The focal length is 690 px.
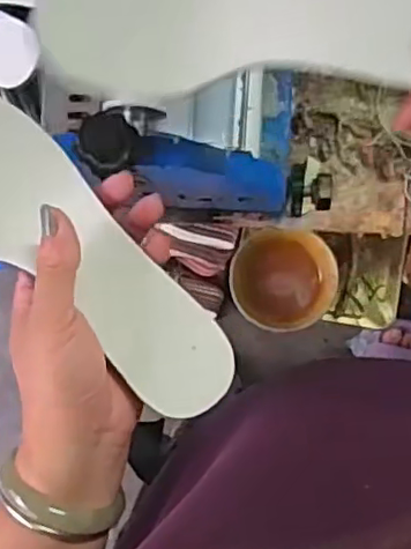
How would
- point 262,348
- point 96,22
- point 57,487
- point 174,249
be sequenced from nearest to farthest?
1. point 57,487
2. point 96,22
3. point 174,249
4. point 262,348

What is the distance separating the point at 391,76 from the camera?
0.377 metres

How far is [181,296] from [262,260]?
625mm

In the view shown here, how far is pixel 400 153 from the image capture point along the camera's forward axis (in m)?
0.677

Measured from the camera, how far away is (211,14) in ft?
1.289

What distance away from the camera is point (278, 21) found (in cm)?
38.9

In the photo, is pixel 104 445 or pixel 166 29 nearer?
pixel 104 445

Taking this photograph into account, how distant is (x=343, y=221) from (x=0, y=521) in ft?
1.470

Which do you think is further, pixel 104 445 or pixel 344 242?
pixel 344 242

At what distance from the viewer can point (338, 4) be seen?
0.376 metres

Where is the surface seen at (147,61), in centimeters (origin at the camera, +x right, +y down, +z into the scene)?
(-3.4, -12.4, 40.0)

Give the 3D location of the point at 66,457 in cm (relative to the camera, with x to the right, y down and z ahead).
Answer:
(-7.0, 9.2, 34.1)

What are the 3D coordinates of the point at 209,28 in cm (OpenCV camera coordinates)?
(0.2, -14.1, 39.6)

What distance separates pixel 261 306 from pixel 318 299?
0.256 feet

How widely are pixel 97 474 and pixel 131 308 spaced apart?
0.088 m

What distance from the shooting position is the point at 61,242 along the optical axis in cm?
33.9

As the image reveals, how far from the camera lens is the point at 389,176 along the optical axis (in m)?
0.677

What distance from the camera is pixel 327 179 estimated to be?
0.567m

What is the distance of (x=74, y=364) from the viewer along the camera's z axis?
333mm

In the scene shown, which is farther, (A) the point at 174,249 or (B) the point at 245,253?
(A) the point at 174,249

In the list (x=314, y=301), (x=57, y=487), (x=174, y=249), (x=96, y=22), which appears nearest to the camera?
(x=57, y=487)

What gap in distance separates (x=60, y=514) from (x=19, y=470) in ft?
0.103

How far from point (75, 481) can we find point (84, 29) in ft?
0.808
